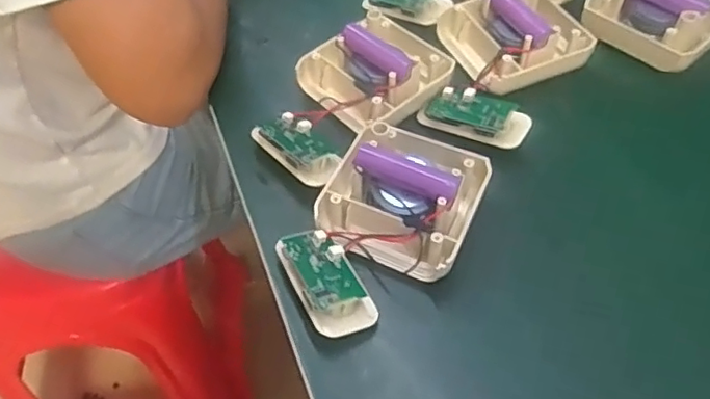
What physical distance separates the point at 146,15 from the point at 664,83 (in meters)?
0.397

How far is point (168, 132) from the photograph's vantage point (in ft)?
2.129

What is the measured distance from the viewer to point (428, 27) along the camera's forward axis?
52.1 centimetres

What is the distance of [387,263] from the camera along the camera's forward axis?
1.281ft

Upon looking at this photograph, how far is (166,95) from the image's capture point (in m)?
0.446

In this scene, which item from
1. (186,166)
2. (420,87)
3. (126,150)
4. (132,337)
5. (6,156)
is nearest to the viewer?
(420,87)

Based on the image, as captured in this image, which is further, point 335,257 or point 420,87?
point 420,87

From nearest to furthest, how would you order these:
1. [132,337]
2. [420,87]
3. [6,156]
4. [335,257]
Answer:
[335,257] < [420,87] < [6,156] < [132,337]

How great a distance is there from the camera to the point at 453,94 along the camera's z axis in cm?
46.3

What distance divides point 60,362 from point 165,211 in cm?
59.7

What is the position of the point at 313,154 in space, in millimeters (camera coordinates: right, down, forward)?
(-30, -32, 429)

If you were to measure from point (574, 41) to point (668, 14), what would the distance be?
7.5 cm

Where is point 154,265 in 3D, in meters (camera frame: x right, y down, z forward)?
(-0.237, 0.077, 0.722)

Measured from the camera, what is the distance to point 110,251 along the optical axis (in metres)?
0.670

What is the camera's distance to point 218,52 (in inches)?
18.70

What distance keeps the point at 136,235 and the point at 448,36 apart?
39.2 centimetres

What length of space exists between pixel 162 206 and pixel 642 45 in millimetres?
484

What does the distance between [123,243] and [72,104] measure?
17.8 centimetres

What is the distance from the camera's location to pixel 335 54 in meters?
0.491

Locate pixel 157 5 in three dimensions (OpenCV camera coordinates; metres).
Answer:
(-0.138, -0.135, 0.414)

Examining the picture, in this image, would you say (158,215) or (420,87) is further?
(158,215)

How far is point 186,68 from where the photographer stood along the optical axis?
447 mm
